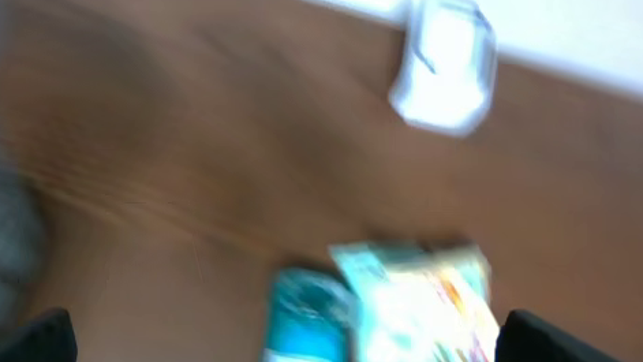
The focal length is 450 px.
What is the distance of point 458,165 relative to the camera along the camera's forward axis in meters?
0.525

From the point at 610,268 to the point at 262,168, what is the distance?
0.408 meters

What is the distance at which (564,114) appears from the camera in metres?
0.602

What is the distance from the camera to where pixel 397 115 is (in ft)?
1.740

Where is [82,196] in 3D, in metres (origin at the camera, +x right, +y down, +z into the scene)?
(-0.226, 0.014, 0.399)

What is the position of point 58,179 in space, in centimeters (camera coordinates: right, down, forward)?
(-25.0, -0.1, 39.9)

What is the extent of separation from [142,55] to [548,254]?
500mm

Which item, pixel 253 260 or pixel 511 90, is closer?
pixel 253 260

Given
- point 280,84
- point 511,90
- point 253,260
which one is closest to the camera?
point 253,260

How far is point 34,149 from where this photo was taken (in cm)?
40.4

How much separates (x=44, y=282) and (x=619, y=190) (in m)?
0.645

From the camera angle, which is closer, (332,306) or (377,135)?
(332,306)

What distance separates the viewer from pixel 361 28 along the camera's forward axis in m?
0.569

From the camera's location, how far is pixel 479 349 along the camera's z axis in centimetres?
42.4

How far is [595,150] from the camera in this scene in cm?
59.1

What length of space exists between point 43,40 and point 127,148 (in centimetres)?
16.0

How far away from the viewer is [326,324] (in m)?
0.382

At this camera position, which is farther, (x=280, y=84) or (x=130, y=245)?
(x=280, y=84)

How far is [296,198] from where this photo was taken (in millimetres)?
456

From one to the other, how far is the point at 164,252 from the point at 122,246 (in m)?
0.038

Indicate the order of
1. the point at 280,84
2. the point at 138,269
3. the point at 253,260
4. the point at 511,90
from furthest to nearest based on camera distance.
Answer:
the point at 511,90
the point at 280,84
the point at 253,260
the point at 138,269

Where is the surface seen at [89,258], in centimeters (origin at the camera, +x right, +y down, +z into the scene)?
(-20.9, 7.0, 38.0)

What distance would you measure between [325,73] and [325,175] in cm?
13.3
